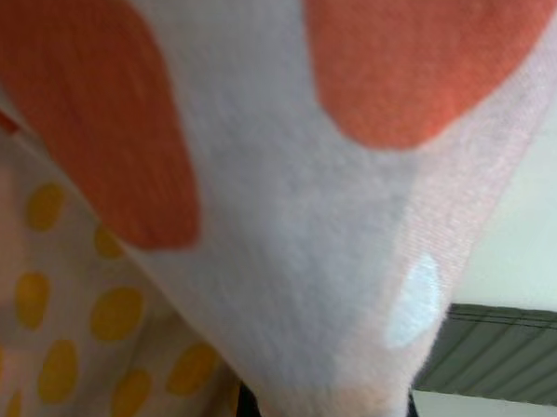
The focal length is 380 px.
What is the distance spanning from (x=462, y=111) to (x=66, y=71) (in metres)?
0.054

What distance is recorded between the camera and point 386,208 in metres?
0.068

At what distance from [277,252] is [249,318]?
12 mm

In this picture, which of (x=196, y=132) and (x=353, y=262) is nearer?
(x=196, y=132)

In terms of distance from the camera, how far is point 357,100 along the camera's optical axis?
0.045 meters

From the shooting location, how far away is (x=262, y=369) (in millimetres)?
57

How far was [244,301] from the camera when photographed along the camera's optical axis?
0.054 metres

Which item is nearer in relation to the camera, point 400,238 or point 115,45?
point 115,45

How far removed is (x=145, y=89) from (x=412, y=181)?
44 millimetres

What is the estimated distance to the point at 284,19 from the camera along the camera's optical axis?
40 millimetres

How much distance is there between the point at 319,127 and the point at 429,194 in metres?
0.024

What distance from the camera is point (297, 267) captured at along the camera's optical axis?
0.064 metres

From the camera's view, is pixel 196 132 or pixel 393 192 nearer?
pixel 196 132

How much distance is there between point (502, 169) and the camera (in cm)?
6.5

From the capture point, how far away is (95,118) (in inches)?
1.72

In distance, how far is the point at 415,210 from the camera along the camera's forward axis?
0.067 metres

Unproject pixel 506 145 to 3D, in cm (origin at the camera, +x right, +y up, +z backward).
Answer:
(3.4, 0.9, -5.5)

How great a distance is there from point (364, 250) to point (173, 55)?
0.044 metres

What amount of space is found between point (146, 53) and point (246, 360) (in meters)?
0.042

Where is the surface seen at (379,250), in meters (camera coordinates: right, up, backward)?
(0.018, -0.007, -0.066)

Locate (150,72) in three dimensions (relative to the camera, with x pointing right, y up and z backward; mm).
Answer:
(-14, 15, -41)
